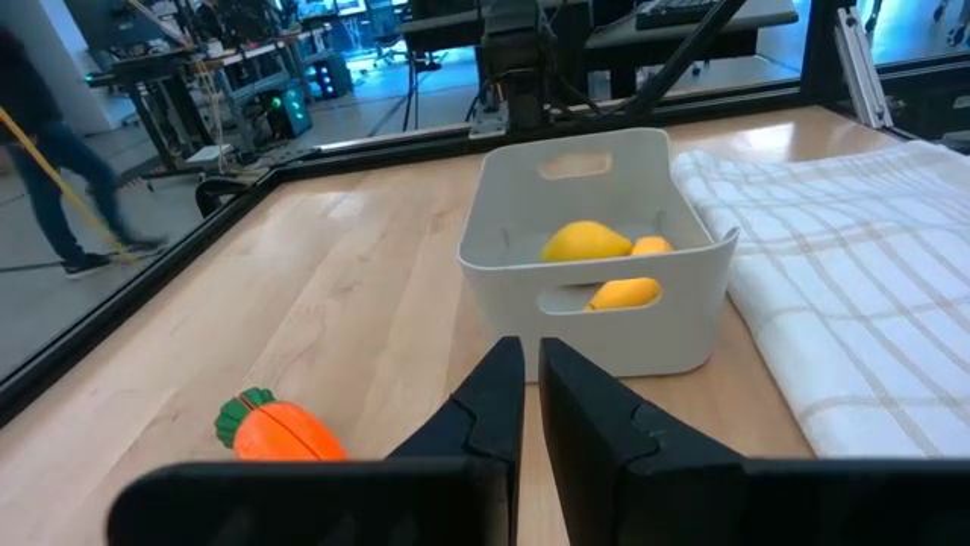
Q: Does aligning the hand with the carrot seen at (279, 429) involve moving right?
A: nope
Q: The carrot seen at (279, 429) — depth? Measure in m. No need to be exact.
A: 0.24 metres
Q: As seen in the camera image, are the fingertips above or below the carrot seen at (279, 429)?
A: above
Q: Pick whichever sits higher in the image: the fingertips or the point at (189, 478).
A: the fingertips
